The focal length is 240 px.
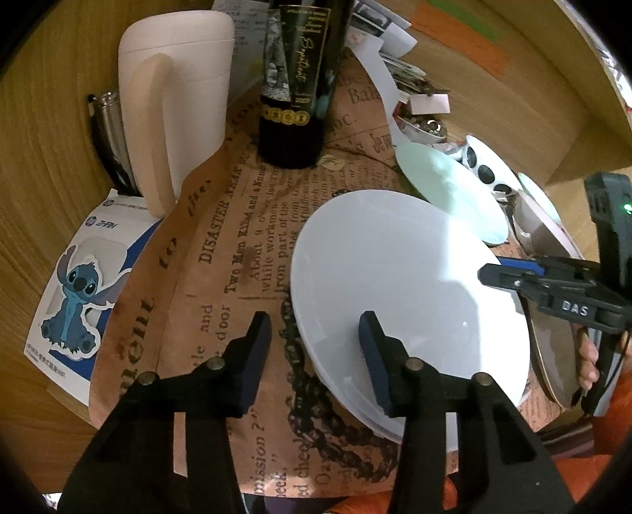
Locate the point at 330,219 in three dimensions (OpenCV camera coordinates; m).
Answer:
(0.010, -0.023, 0.158)

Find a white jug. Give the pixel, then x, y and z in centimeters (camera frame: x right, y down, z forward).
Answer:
(178, 99), at (-8.0, -9.0, 10.3)

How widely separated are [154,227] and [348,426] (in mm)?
156

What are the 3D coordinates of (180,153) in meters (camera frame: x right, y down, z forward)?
(-0.090, -0.067, 0.134)

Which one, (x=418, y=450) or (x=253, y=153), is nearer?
(x=418, y=450)

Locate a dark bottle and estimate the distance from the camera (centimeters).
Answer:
[300, 79], 16.0 centimeters

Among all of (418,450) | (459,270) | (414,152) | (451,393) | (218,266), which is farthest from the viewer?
(414,152)

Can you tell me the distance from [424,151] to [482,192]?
10.9cm

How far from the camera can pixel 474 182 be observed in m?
0.303

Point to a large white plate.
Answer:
[395, 269]

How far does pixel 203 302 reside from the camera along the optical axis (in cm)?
13.3

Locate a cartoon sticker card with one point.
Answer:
[75,293]

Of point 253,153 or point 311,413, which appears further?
point 253,153

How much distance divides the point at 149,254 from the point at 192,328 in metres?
0.048

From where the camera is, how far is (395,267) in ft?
0.540

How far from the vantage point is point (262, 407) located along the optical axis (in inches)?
3.94

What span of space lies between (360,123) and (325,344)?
0.759 feet

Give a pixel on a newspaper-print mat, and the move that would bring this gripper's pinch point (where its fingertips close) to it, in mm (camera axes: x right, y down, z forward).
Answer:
[237, 257], offset (-52, -33, 28)

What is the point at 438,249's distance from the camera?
7.15 inches

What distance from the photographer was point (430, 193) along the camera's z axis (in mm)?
254

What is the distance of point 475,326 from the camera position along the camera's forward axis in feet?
0.478

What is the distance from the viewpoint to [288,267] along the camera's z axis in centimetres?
15.4
